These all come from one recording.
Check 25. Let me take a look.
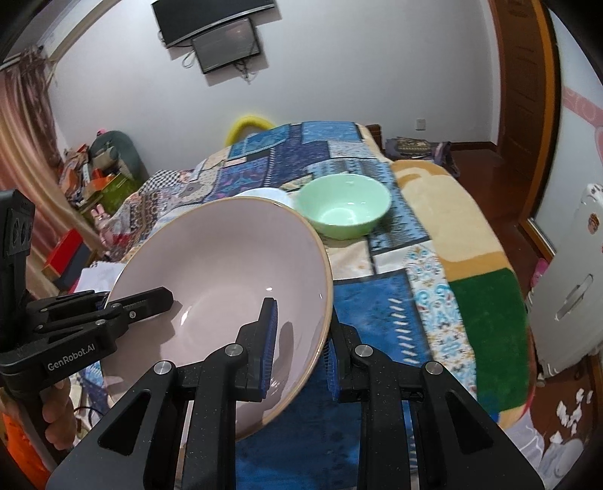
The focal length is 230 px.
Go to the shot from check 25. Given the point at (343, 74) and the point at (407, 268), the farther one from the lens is the point at (343, 74).
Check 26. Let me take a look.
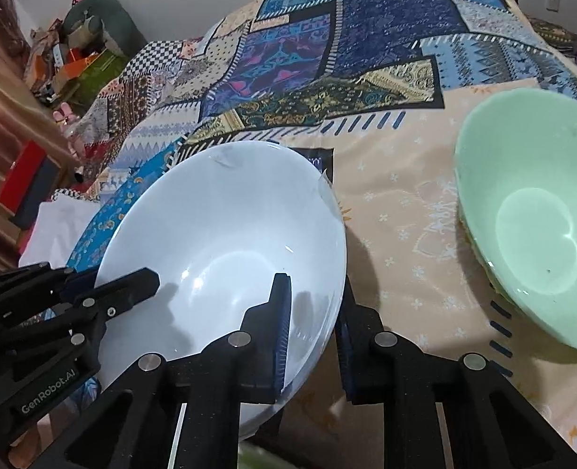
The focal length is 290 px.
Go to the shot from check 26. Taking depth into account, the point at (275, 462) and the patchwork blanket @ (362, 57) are 41.5 cm apart.
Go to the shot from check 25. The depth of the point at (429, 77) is 112.5 cm.
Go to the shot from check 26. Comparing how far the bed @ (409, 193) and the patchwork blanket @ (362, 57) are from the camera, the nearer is the bed.
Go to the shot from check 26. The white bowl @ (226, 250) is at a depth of 17.0 cm.
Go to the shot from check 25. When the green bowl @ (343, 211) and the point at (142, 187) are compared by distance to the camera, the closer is the green bowl @ (343, 211).
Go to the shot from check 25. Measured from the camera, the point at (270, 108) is 135.2 cm away.
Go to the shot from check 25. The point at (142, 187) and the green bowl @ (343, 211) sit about 102.5 cm from each other.
